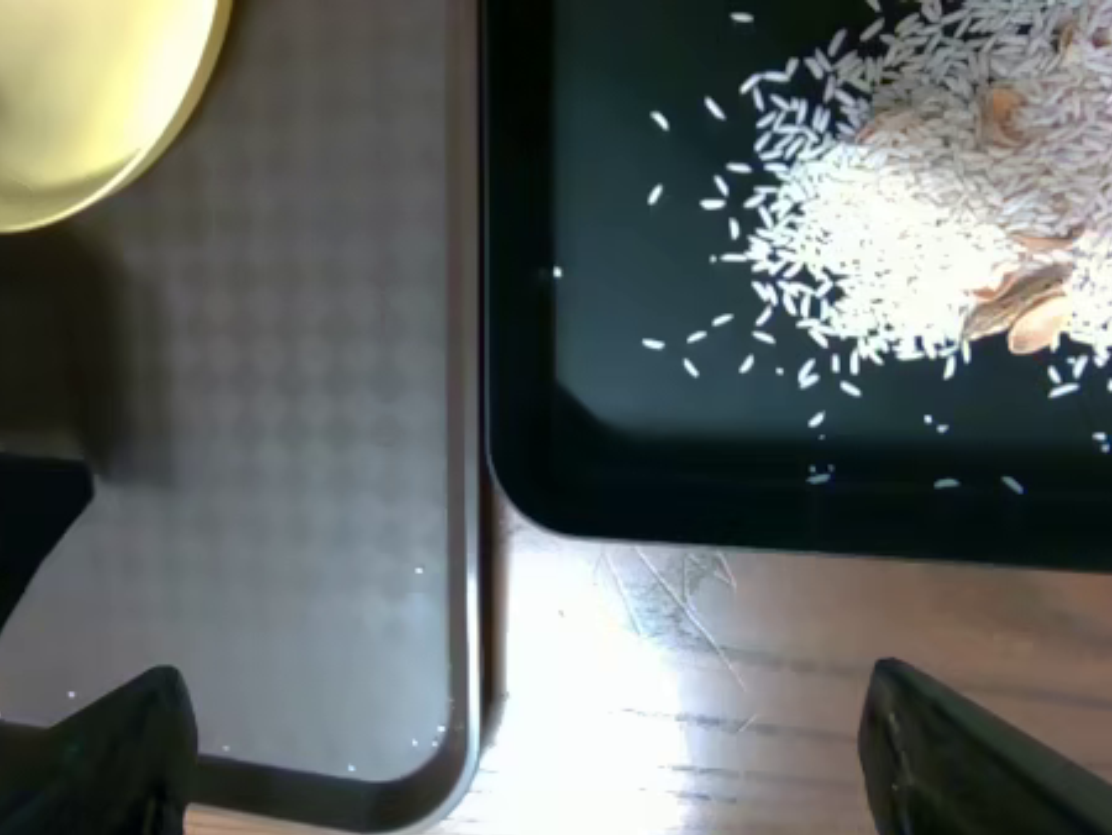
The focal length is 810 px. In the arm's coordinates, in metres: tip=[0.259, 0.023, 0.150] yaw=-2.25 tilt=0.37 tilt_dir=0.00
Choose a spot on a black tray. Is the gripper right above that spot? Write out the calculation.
Black tray: pixel (648, 455)
Where the gripper would land: (637, 484)
Offset right in the image ≈ 0.003 m
Offset up in the image ≈ 0.009 m
Image right, in the arm's axes = (cos(yaw), sin(yaw)) = (cos(-2.25), sin(-2.25)) = (-0.628, -0.778)
Image up, in the arm's axes = (-sin(yaw), cos(yaw)) = (0.778, -0.628)
Move = offset right × image right + offset up × image up = 0.003 × (-0.628, -0.778) + 0.009 × (0.778, -0.628) = (0.005, -0.008) m
Target = tip + move = (0.259, 0.023) + (0.005, -0.008) = (0.264, 0.015) m
Distance to move = √(0.005² + (-0.008)²) = 0.009 m
Lined up (within 0.02 m)? 0.009 < 0.02, so yes
